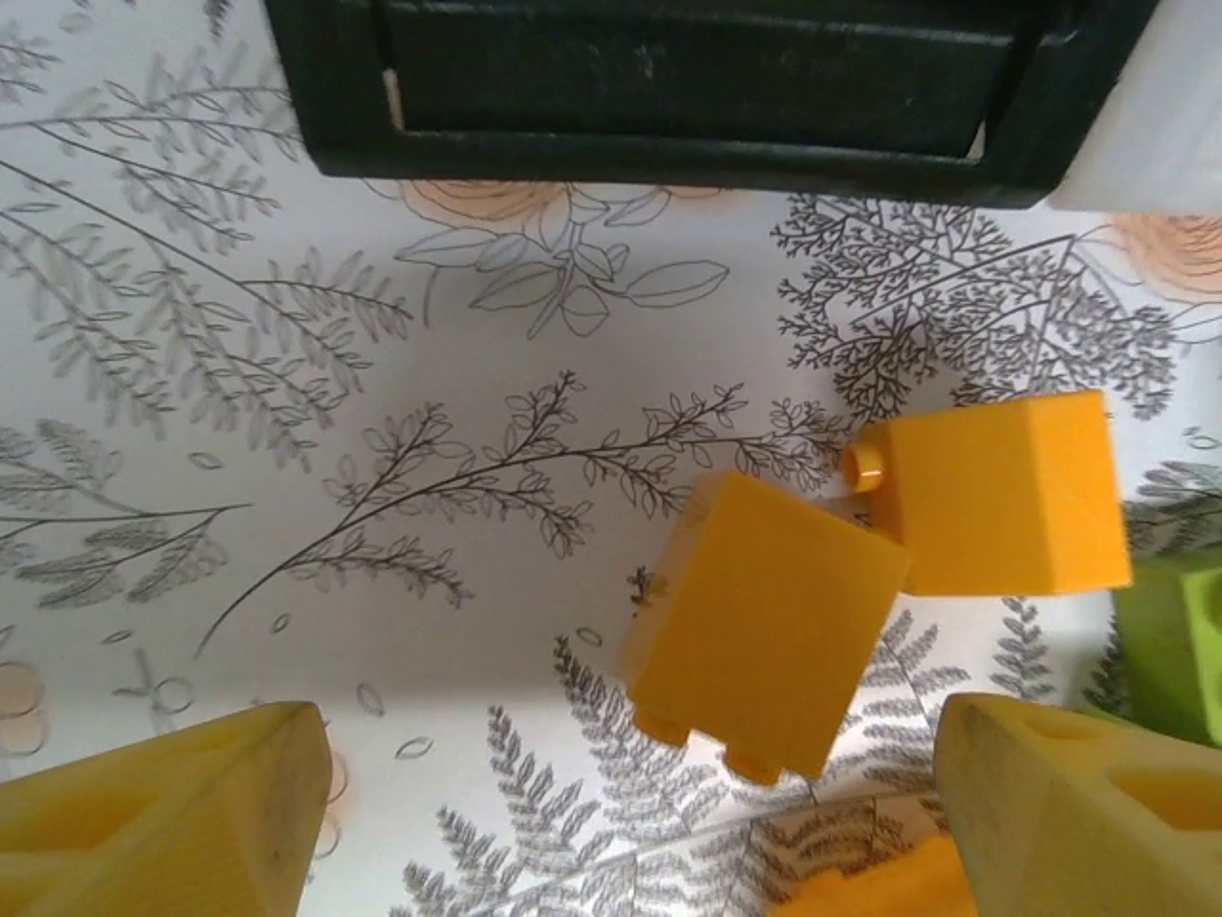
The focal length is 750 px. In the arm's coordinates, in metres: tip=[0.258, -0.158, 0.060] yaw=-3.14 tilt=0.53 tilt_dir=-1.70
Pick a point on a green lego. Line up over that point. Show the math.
Green lego: pixel (1169, 640)
Going straight down, the gripper lands at: (620, 693)
Offset right in the image ≈ 0.101 m
Offset up in the image ≈ 0.003 m
Image right, in the arm's axes = (cos(yaw), sin(yaw)) = (cos(-3.14), sin(-3.14)) = (-1.000, -0.002)
Image up, in the arm's axes = (-sin(yaw), cos(yaw)) = (0.002, -1.000)
Move = offset right × image right + offset up × image up = 0.101 × (-1.000, -0.002) + 0.003 × (0.002, -1.000) = (-0.101, -0.003) m
New position = tip + move = (0.258, -0.158) + (-0.101, -0.003) = (0.157, -0.161) m
Length of the move = √((-0.101)² + (-0.003)²) = 0.101 m
Lined up before moving (within 0.02 m)? 0.101 ≥ 0.02, so no
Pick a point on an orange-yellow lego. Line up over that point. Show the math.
Orange-yellow lego: pixel (764, 619)
Going straight down, the gripper lands at: (620, 693)
Offset right in the image ≈ 0.022 m
Offset up in the image ≈ 0.012 m
Image right, in the arm's axes = (cos(yaw), sin(yaw)) = (cos(-3.14), sin(-3.14)) = (-1.000, -0.002)
Image up, in the arm's axes = (-sin(yaw), cos(yaw)) = (0.002, -1.000)
Move = offset right × image right + offset up × image up = 0.022 × (-1.000, -0.002) + 0.012 × (0.002, -1.000) = (-0.022, -0.012) m
New position = tip + move = (0.258, -0.158) + (-0.022, -0.012) = (0.236, -0.170) m
Length of the move = √((-0.022)² + (-0.012)²) = 0.025 m
Lined up before moving (within 0.02 m)? 0.025 ≥ 0.02, so no
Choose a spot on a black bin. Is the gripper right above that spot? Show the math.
Black bin: pixel (667, 77)
Going straight down, the gripper lands at: (620, 693)
Offset right in the image ≈ 0.007 m
Offset up in the image ≈ 0.091 m
Image right, in the arm's axes = (cos(yaw), sin(yaw)) = (cos(-3.14), sin(-3.14)) = (-1.000, -0.002)
Image up, in the arm's axes = (-sin(yaw), cos(yaw)) = (0.002, -1.000)
Move = offset right × image right + offset up × image up = 0.007 × (-1.000, -0.002) + 0.091 × (0.002, -1.000) = (-0.007, -0.091) m
New position = tip + move = (0.258, -0.158) + (-0.007, -0.091) = (0.251, -0.249) m
Length of the move = √((-0.007)² + (-0.091)²) = 0.091 m
Lined up (within 0.02 m)? 0.091 ≥ 0.02, so no
